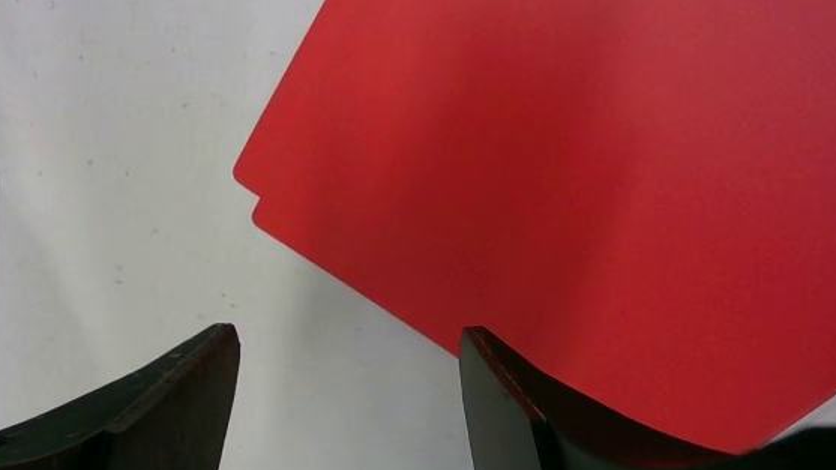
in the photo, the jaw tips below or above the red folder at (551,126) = Below.
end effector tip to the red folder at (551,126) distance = 12 centimetres.
